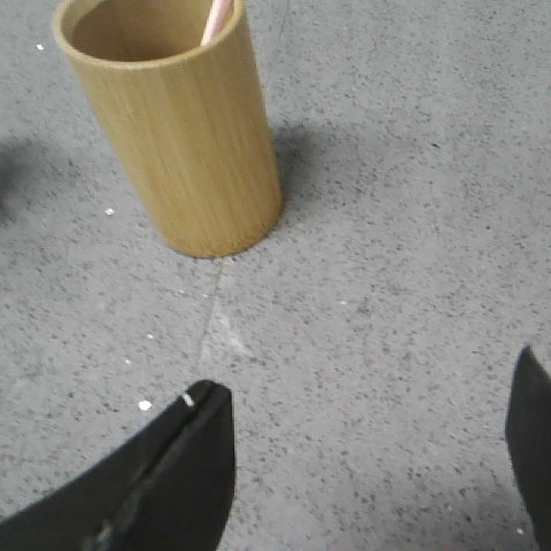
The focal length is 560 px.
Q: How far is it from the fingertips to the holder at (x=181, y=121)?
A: 7.1 inches
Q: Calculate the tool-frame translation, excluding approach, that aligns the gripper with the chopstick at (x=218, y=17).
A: left 2.6 inches, then up 3.3 inches
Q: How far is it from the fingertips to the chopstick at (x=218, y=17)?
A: 8.2 inches
